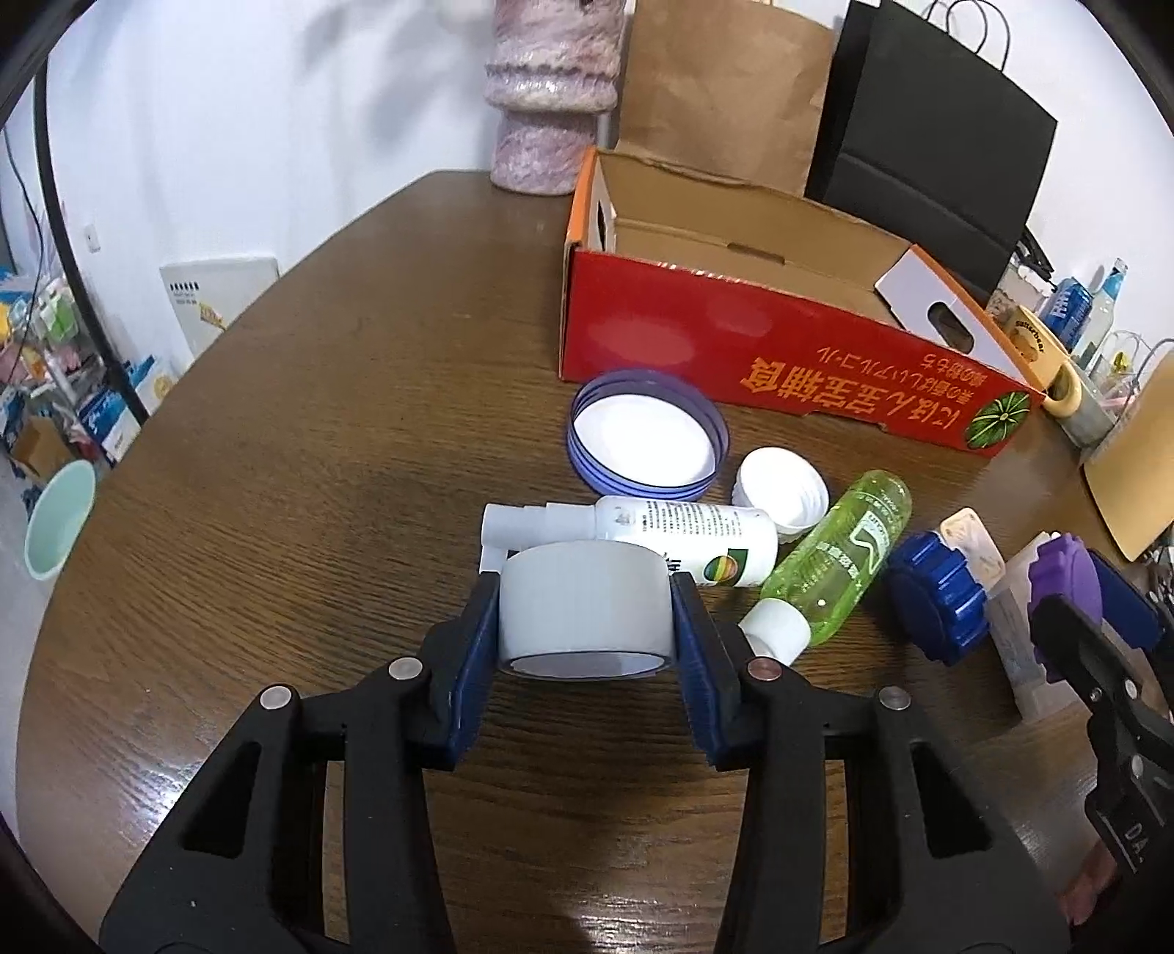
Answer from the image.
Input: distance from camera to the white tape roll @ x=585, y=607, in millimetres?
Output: About 90 mm.
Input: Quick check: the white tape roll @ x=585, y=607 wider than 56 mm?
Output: Nope
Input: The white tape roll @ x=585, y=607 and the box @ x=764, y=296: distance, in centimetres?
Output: Looks like 14.2 cm.
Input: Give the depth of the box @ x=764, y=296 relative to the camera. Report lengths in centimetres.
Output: Somewhere near 16.3 cm.
